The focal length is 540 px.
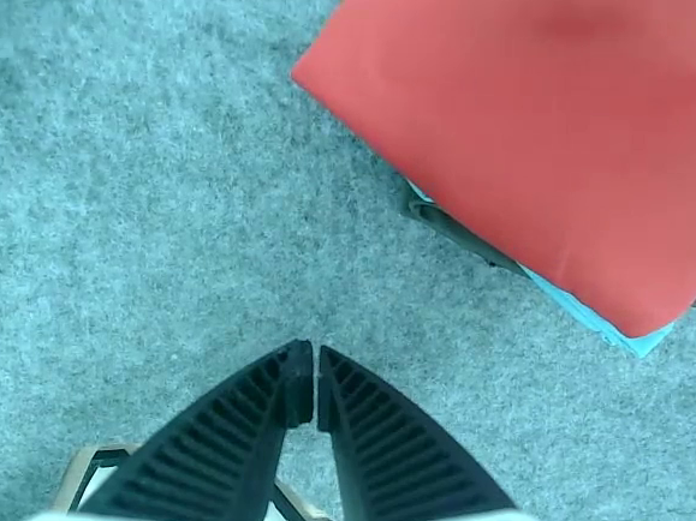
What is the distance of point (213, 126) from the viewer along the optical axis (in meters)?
0.22

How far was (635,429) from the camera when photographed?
0.27 metres

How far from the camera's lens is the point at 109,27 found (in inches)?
8.28

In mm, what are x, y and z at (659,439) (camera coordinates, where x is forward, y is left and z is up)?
(276, -160, -92)

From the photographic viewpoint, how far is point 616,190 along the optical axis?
166 mm

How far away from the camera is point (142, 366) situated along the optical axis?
9.71 inches

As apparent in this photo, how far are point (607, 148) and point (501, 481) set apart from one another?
186 millimetres

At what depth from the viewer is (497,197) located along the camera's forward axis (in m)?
0.17

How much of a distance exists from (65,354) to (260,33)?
0.16 metres

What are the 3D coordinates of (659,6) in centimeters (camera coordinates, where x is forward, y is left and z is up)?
(17.1, -9.8, 8.0)

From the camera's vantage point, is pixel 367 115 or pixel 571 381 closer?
pixel 367 115

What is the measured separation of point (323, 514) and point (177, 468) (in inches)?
8.14

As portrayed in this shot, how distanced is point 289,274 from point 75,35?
125 mm

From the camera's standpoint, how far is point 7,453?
0.25 metres

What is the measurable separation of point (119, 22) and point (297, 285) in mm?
125

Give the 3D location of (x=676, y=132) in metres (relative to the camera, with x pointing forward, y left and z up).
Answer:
(0.169, -0.102, 0.040)

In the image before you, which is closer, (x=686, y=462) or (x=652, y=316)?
(x=652, y=316)

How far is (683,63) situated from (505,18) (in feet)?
0.20

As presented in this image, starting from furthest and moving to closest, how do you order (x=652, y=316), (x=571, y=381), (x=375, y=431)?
(x=571, y=381) > (x=652, y=316) > (x=375, y=431)

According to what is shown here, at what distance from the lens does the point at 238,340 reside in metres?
0.25

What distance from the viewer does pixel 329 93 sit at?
18.2 cm

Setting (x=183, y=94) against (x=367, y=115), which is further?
(x=183, y=94)

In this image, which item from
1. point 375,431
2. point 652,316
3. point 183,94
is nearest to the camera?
point 375,431
